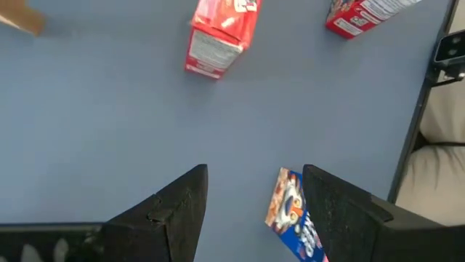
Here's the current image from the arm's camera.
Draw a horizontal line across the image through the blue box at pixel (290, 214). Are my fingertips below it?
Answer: No.
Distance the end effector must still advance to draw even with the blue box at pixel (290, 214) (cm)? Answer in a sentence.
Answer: Measured along the approach axis, the fingertips are short of the blue box at pixel (290, 214) by 9.7 centimetres.
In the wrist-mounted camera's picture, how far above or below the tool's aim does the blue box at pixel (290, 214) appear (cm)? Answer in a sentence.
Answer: From the hand camera's perspective, the blue box at pixel (290, 214) is offset from the gripper centerline by 10.1 centimetres down.
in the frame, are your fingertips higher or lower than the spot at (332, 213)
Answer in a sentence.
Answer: In the frame, the fingertips appear higher than the spot at (332, 213).
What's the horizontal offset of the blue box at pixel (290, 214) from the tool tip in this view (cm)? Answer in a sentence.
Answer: Measured sideways from the fingers, the position of the blue box at pixel (290, 214) is 4.6 centimetres to the right.
